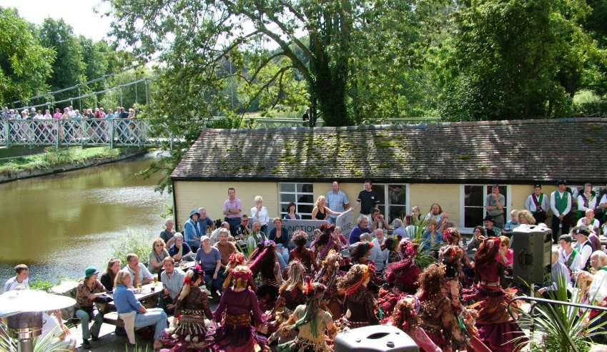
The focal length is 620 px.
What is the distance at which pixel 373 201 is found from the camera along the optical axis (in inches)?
568

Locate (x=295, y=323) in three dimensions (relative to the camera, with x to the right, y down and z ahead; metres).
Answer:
(-0.10, 1.82, 7.61)

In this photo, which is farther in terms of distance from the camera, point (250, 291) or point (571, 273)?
point (571, 273)

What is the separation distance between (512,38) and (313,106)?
7.82 m

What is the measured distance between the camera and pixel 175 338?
808cm

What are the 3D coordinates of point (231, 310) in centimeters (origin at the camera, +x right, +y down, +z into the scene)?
(-92, 170, 783)

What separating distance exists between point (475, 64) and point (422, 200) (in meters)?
10.1

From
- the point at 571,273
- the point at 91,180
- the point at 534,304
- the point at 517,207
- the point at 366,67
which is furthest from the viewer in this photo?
the point at 91,180

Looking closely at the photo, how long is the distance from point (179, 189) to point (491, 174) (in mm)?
8484

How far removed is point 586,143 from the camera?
15.0m

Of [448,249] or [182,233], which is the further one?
[182,233]

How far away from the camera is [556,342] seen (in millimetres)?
6395

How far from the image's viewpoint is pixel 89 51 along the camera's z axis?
66.0 meters

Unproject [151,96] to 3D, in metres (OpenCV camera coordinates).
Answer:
(-5.61, -2.93, 22.70)

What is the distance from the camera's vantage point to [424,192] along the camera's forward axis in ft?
51.0

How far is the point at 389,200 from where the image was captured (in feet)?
51.9

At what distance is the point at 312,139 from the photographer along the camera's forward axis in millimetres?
17594

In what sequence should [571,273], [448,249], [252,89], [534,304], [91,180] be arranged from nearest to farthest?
1. [534,304]
2. [448,249]
3. [571,273]
4. [252,89]
5. [91,180]

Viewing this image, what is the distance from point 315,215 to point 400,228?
2283 mm

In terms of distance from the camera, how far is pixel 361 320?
25.3 feet

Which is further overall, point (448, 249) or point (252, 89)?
point (252, 89)

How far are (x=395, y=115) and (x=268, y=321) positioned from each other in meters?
20.6

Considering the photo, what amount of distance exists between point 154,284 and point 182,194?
749cm
